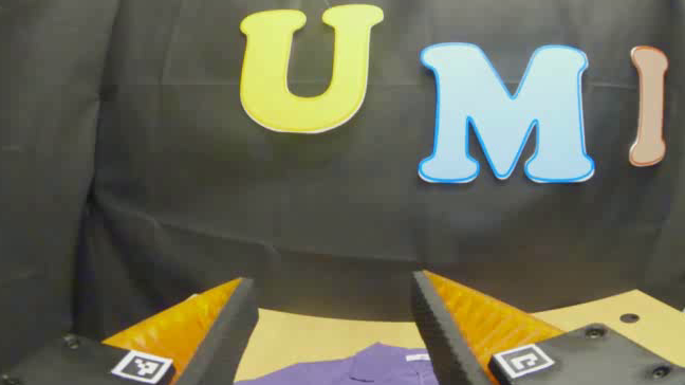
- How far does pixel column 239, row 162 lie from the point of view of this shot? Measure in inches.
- approximately 31 in
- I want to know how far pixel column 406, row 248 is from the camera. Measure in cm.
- approximately 74 cm
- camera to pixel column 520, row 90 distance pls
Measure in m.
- approximately 0.65 m
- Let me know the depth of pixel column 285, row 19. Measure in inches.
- approximately 29 in
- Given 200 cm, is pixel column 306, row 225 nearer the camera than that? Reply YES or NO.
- YES
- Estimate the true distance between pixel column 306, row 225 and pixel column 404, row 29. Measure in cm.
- approximately 57 cm
